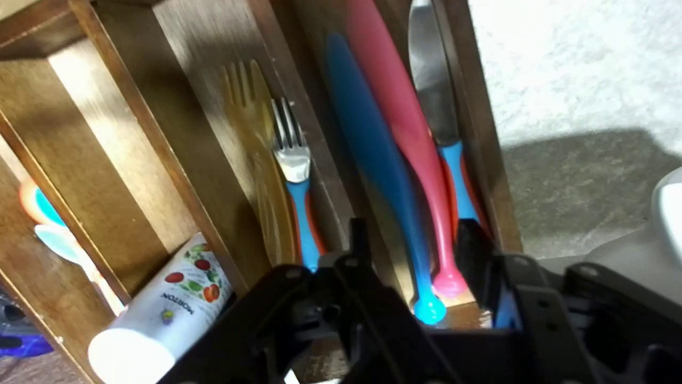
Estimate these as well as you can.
In this picture, how far from the camera is the surface at (x=8, y=66)? Reply in plain English.
Answer:
From where the picture was taken, the surface at (x=8, y=66) is about 196 mm away.
Camera-to-surface at (x=617, y=21) range? Reply in plain English.
Answer:
The surface at (x=617, y=21) is at a depth of 751 mm.
What is the Euclidean distance between the surface at (x=8, y=66) and the surface at (x=617, y=21)? Reply in plain English.
Answer:
The surface at (x=8, y=66) and the surface at (x=617, y=21) are 927 mm apart.
How far away from the viewer does the surface at (x=17, y=316) sit? Reply in plain English.
Answer:
The surface at (x=17, y=316) is at a depth of 593 mm.
Estimate the camera's range to the surface at (x=224, y=186). Reply in plain English.
Answer:
The range from the camera to the surface at (x=224, y=186) is 220 mm.
How far away from the viewer does the surface at (x=204, y=262) sit? Reply in plain English.
Answer:
The depth of the surface at (x=204, y=262) is 221 mm.
From where this photo was taken, how far away is the surface at (x=258, y=212)? Reply in plain English.
Answer:
The distance between the camera and the surface at (x=258, y=212) comes out to 244 mm.
the depth at the surface at (x=75, y=314)? Reply in plain English.
Answer:
The depth of the surface at (x=75, y=314) is 265 mm.
